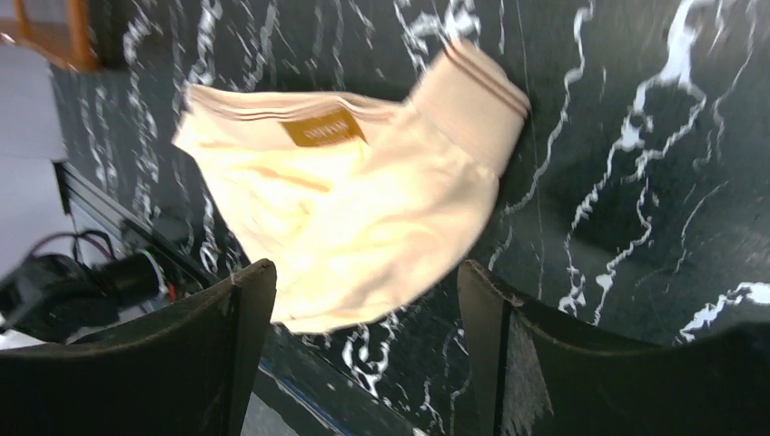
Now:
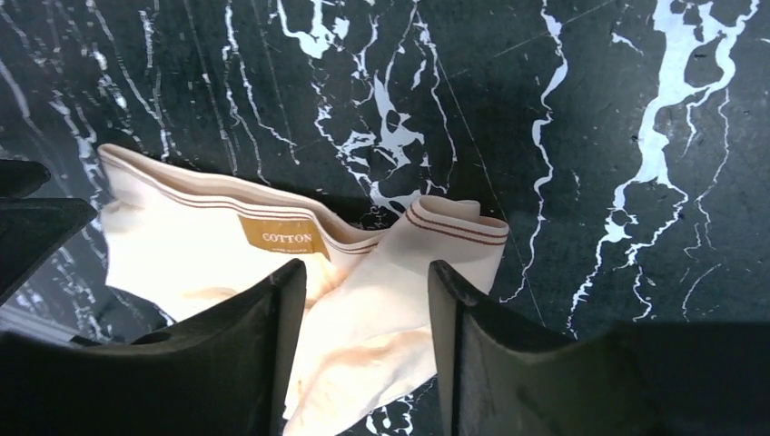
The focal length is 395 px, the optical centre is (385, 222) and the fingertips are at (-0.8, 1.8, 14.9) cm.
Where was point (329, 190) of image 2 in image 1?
[387, 75]
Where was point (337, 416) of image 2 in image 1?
[325, 298]
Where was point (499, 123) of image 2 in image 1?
[547, 12]
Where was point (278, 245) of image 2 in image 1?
[321, 140]
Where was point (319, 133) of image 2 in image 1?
[394, 14]
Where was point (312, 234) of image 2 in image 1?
[346, 119]
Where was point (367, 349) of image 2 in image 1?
[371, 238]
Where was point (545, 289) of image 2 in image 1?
[551, 197]
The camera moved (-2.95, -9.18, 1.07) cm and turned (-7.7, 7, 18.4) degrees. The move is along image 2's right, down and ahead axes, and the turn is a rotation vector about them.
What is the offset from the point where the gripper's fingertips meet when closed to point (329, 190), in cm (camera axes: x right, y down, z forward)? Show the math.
Match in image 1: (387, 75)
Lens distortion: small
With the camera's turn undone = (387, 75) rotated by (7.7, -7, -18.4) degrees = (279, 25)
Shift in y = 25 - 190 = -165 px
Pixels from centre = 25 - 222 = -197 px
Depth = (focal length * move down - pixels from centre * move ahead) / shift = (395 * (-9.18) - (-197) * 1.07) / (-165) = (-3626.1 - (-210.79)) / (-165) = -3415.31 / (-165) = 20.7 cm
Right of the camera = (x - centre x) * depth / focal length = (329 - 385) * 20.7 / 395 = -2.9 cm
Down from the camera = (y - centre y) * depth / focal length = (190 - 222) * 20.7 / 395 = -1.7 cm
Offset = (right, down, depth) - fingertips = (-2.9, -1.7, 20.7) - (-0.8, 1.8, 14.9) = (-2.1, -3.5, 5.8) cm
Is that point where the fingertips would close? no
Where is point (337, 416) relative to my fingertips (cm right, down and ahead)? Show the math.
Match in image 1: (325, 298)
Lens distortion: small
With the camera's turn undone = (325, 298) rotated by (7.7, -7, -18.4) degrees = (296, 269)
Shift in y = 269 - 416 = -147 px
Pixels from centre = 269 - 222 = 47 px
Depth = (focal length * move down - pixels from centre * move ahead) / shift = (395 * (-9.18) - 47 * 1.07) / (-147) = (-3626.1 - 50.29) / (-147) = -3676.39 / (-147) = 25.0 cm
Right of the camera = (x - centre x) * depth / focal length = (337 - 385) * 25.0 / 395 = -3.0 cm
Down from the camera = (y - centre y) * depth / focal length = (416 - 222) * 25.0 / 395 = 12.3 cm
Offset = (right, down, depth) - fingertips = (-3.0, 12.3, 25.0) - (-0.8, 1.8, 14.9) = (-2.2, 10.5, 10.1) cm
Is that point where the fingertips would close? no
